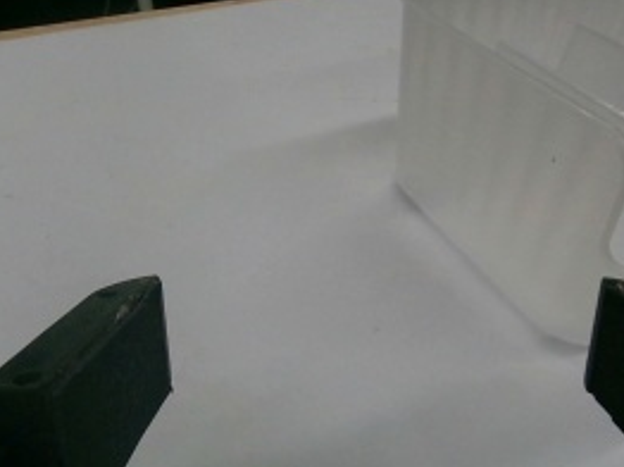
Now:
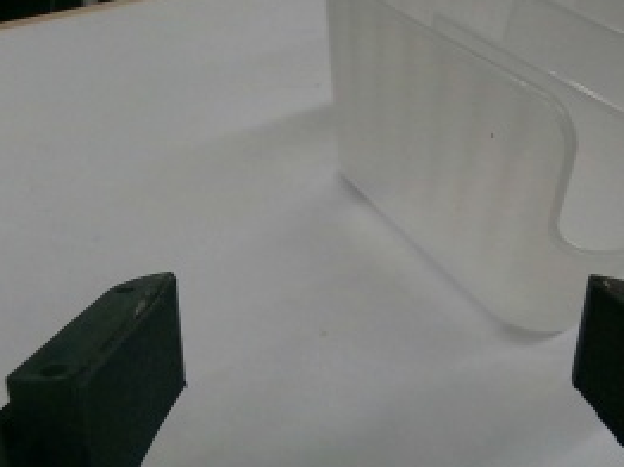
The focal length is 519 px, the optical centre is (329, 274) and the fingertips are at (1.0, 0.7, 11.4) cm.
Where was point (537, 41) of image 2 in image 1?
[591, 73]
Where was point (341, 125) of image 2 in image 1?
[403, 137]
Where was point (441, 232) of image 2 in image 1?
[491, 245]
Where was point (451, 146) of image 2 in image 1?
[510, 165]
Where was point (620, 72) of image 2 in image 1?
out of view
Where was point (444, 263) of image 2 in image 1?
[490, 274]
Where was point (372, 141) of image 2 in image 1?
[433, 155]
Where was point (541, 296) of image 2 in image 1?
[585, 310]
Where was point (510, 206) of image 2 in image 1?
[564, 224]
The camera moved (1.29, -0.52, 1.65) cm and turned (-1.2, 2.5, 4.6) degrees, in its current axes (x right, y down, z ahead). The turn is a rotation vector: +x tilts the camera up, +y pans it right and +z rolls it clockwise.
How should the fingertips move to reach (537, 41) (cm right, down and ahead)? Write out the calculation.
Same point in image 1: (591, 73)
Lens distortion: small, but there's too little parallax to triangulate reliably
Depth ≈ 24.4 cm
Right of the camera = (x - centre x) × depth / focal length = (537 - 329) × 24.4 / 519 = 9.8 cm
Down from the camera = (y - centre y) × depth / focal length = (41 - 274) × 24.4 / 519 = -11.0 cm
Offset = (right, down, depth) - fingertips = (9.8, -11.0, 24.4) - (1.0, 0.7, 11.4) = (8.8, -11.7, 13.0) cm
Between the fingers? no
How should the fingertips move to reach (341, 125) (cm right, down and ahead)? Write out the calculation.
Same point in image 1: (403, 137)
Lens distortion: small
Corrected for the turn = (403, 137) rotated by (1.2, -2.5, -4.6) degrees = (369, 121)
Disparity in x = 369 - 341 = 28 px
Pixels from centre = 369 - 329 = 40 px
Depth = (focal length × move right - pixels from centre × move ahead) / disparity = (519 × 1.29 - 40 × 1.65) / 28 = (669.51 - 66) / 28 = 603.51 / 28 = 21.6 cm
Right of the camera = (x - centre x) × depth / focal length = (341 - 329) × 21.6 / 519 = 0.5 cm
Down from the camera = (y - centre y) × depth / focal length = (125 - 274) × 21.6 / 519 = -6.2 cm
Offset = (right, down, depth) - fingertips = (0.5, -6.2, 21.6) - (1.0, 0.7, 11.4) = (-0.5, -6.9, 10.2) cm
Between the fingers? no
